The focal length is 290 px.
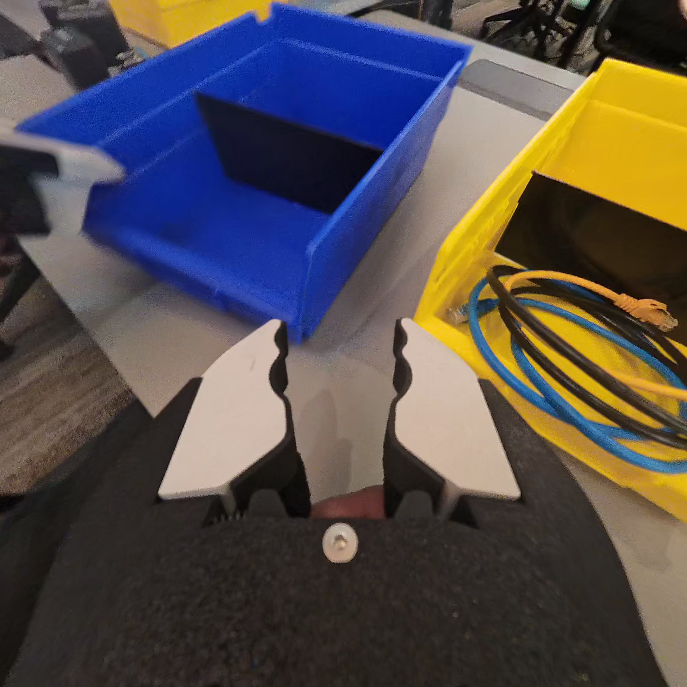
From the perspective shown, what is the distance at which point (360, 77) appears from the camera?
303 mm

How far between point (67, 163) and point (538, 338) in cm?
35.3

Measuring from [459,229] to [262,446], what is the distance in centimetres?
13.4

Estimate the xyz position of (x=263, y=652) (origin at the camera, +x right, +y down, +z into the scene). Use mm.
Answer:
(-11, 41, 38)

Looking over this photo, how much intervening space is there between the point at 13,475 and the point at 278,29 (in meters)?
1.191

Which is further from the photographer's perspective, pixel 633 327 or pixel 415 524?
pixel 633 327

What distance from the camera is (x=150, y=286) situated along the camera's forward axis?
25.0 centimetres

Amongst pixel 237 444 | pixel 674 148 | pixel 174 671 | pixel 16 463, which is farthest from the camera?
pixel 16 463

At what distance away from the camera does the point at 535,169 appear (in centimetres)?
21.6

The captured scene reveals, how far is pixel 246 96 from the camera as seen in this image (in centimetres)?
30.2

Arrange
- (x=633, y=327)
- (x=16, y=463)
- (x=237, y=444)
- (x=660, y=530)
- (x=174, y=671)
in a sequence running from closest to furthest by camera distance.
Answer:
1. (x=174, y=671)
2. (x=237, y=444)
3. (x=660, y=530)
4. (x=633, y=327)
5. (x=16, y=463)

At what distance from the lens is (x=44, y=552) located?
20.0cm

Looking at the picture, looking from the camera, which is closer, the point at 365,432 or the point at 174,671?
the point at 174,671

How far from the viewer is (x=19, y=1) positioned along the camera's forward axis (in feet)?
1.989

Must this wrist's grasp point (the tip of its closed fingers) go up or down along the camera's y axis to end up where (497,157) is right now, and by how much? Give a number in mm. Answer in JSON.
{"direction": "up", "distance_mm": 218}

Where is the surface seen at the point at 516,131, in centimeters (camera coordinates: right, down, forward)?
(23.0, -28.3, 38.4)

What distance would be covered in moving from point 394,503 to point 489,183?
347 millimetres

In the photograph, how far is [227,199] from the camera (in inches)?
11.95

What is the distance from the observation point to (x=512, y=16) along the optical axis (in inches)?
83.87

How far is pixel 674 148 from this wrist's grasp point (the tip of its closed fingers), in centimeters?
34.3

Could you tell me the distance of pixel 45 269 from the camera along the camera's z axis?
25.5 cm

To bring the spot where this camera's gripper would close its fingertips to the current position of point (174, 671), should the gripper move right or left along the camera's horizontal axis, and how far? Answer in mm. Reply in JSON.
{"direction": "left", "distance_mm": 21}

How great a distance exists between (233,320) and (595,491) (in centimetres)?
27.8

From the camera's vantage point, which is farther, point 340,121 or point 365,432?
point 340,121

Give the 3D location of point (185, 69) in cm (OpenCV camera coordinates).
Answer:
(-13.4, -23.3, 24.5)

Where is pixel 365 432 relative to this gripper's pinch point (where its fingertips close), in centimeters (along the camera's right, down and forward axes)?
(1.5, 7.0, 5.3)

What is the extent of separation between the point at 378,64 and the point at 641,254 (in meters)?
0.292
